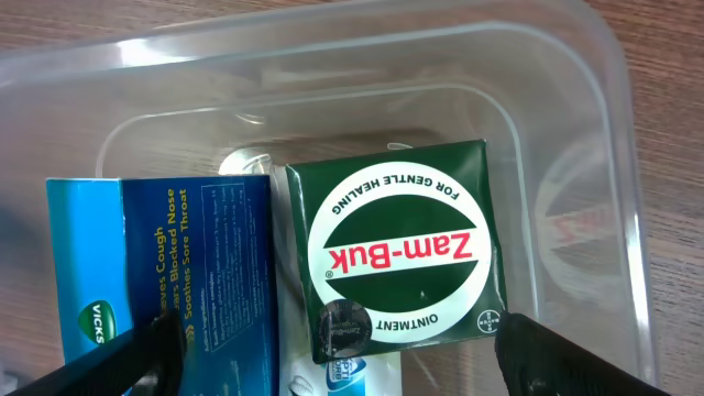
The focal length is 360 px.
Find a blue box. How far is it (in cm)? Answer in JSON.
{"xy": [162, 242], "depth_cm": 8.7}
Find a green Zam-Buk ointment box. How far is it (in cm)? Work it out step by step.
Location: (399, 251)
Opposite edges: (299, 264), (496, 237)
Apparent size = sqrt((496 - 299)^2 + (264 - 237)^2) = 199 px
Real size: about 5.9 cm
Distance = focal length * real size / apparent size = 360 * 5.9 / 199 = 10.7 cm
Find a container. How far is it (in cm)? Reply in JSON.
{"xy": [358, 77], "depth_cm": 16.2}
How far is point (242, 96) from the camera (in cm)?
16.7
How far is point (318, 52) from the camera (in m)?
0.16
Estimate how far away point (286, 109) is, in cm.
16.5
